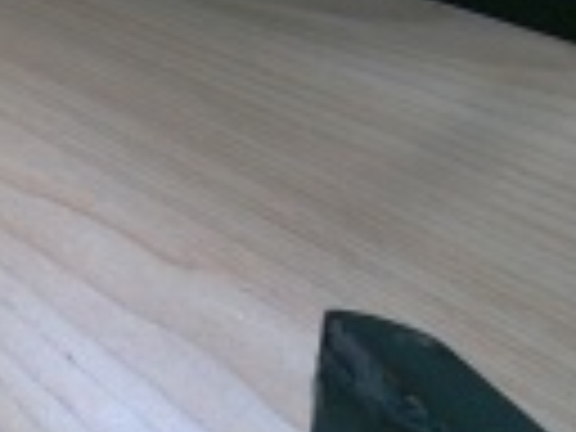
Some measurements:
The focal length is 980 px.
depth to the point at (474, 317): 20.9 cm
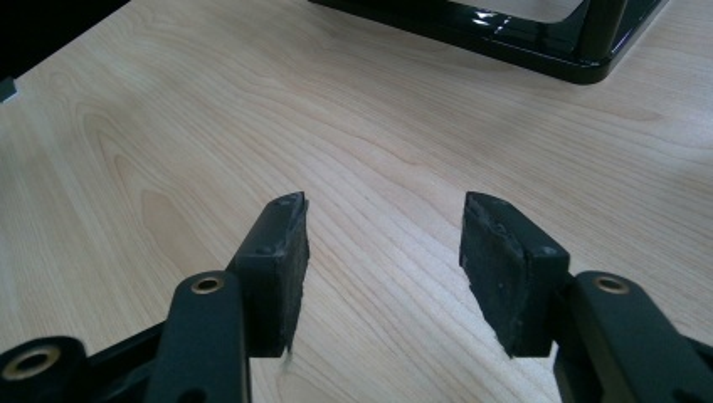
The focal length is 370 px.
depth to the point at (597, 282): 6.9 cm
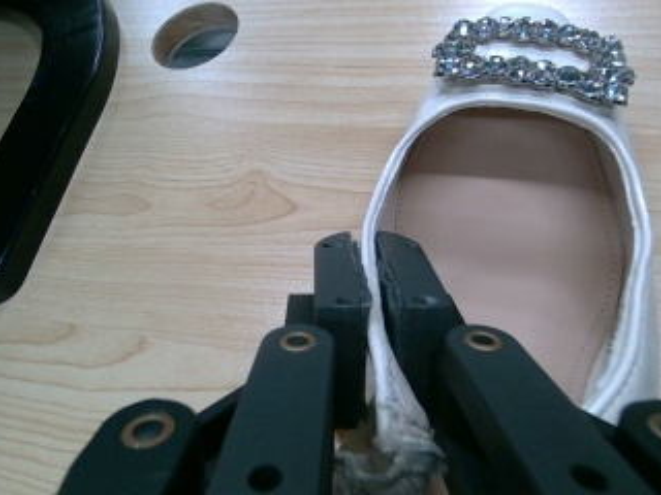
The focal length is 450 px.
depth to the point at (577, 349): 13.7 cm
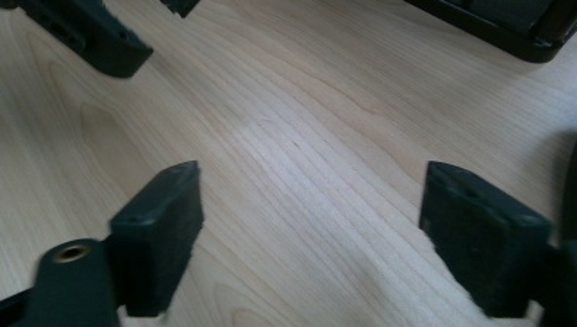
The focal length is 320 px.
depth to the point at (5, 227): 17.8 cm
